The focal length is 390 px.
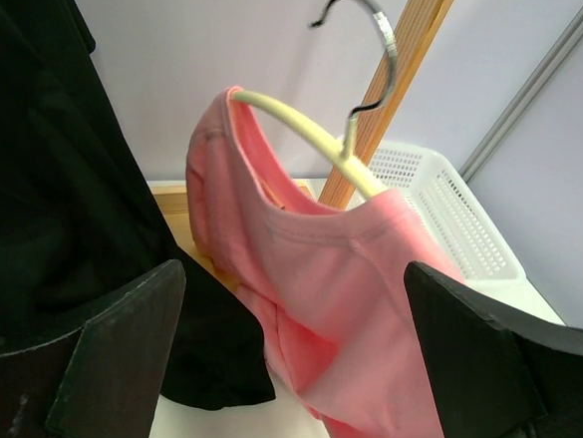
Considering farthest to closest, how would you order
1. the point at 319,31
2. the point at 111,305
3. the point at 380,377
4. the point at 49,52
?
the point at 319,31 → the point at 49,52 → the point at 380,377 → the point at 111,305

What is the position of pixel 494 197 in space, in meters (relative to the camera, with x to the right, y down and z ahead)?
(0.492, -0.053, 0.921)

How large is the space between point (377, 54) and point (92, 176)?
48.1 cm

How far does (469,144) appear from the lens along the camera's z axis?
91.7cm

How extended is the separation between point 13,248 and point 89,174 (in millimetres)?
154

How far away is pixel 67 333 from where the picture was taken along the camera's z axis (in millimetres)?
80

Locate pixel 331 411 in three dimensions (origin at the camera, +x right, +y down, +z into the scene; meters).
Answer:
(0.029, 0.138, 0.274)

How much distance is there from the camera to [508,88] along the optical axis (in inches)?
32.13

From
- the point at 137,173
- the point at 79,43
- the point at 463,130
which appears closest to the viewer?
the point at 79,43

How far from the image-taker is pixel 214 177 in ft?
1.204

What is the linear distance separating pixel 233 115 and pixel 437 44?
514mm

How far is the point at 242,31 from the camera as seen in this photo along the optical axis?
1.755ft

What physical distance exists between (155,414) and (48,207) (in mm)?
254

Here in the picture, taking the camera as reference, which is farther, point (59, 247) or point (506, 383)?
point (59, 247)

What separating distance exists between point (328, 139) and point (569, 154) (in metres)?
0.784

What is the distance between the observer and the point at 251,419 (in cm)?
44.3

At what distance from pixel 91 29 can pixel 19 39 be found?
15.7cm

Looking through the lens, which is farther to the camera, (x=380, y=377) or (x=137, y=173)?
(x=137, y=173)

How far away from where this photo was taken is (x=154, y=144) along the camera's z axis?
619mm

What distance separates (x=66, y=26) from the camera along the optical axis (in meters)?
0.376

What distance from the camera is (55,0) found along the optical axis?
362 mm

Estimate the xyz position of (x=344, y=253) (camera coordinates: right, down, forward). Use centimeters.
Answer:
(3.0, 2.0, 22.2)

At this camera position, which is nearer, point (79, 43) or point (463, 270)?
point (79, 43)
